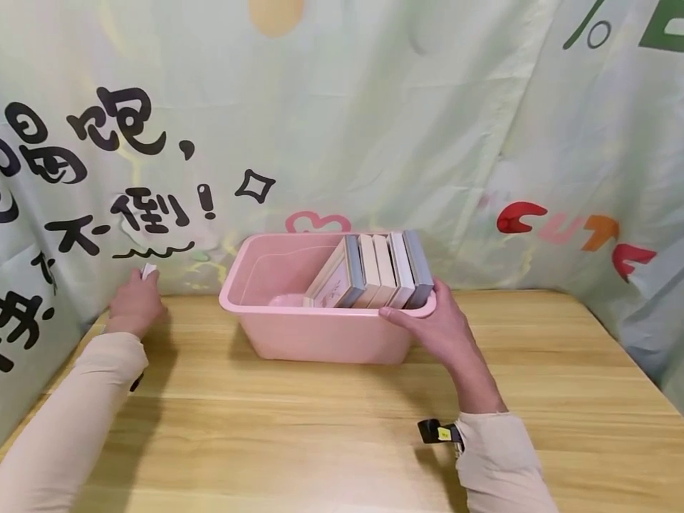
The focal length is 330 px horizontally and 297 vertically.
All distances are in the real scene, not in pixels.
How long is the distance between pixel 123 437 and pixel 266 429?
223mm

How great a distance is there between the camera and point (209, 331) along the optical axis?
2.121 feet

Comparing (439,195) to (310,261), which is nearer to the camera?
(439,195)

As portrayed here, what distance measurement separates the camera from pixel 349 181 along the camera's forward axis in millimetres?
554

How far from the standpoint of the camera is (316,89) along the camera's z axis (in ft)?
1.431

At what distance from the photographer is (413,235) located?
1.882ft

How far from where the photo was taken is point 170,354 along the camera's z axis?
1.962ft

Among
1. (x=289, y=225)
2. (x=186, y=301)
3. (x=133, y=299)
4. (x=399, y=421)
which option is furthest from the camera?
(x=186, y=301)

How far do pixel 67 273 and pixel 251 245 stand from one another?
36.3 cm

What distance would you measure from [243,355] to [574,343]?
1.877ft

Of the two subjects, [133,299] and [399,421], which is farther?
[399,421]

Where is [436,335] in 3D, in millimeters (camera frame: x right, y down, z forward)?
(114, 108, 431)

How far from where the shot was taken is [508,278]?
0.734 metres

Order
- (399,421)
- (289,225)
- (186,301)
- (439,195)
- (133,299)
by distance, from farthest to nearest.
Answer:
(186,301), (289,225), (439,195), (399,421), (133,299)

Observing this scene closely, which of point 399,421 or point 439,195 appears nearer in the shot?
point 399,421

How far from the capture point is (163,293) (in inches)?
29.94

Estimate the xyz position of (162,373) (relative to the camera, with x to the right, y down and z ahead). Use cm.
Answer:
(-32.4, 23.5, 56.5)

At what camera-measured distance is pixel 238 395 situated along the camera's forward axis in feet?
1.749

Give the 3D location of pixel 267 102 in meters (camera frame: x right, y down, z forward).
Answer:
(-0.100, -0.229, 0.438)

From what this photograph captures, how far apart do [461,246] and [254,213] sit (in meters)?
0.392

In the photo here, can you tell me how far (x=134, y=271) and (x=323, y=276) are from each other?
337 millimetres

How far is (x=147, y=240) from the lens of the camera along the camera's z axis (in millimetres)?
608

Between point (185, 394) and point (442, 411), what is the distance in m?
0.410
